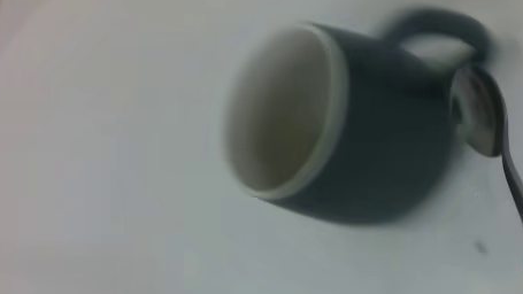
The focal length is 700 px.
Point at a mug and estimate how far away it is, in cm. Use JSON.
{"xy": [339, 134], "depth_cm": 28.0}
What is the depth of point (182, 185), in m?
0.502
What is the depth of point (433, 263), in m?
0.342
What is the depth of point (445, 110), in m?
0.325
